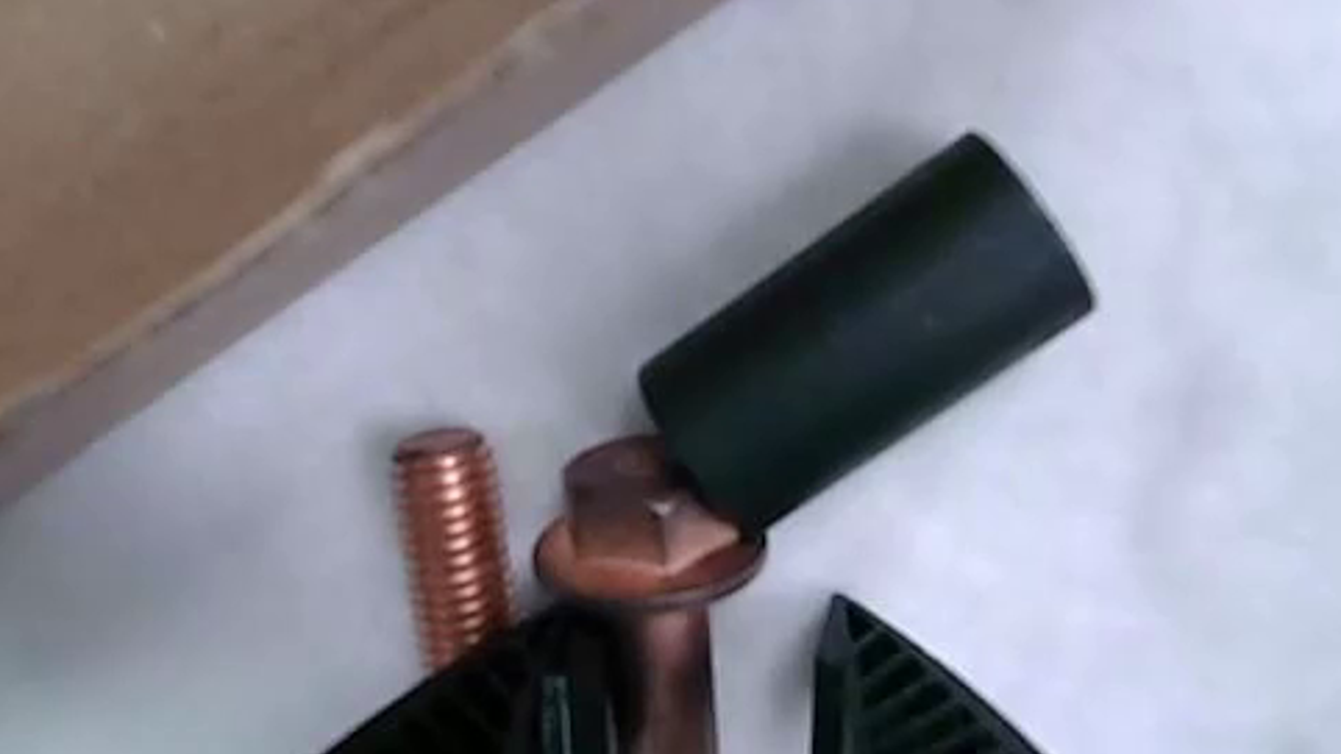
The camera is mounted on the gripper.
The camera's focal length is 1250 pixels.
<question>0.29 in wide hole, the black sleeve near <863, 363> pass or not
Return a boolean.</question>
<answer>false</answer>
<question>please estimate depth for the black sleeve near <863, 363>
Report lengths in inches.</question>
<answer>Close to 4 in.</answer>
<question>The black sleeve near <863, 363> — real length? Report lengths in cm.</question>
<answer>I make the black sleeve near <863, 363> about 4 cm.</answer>
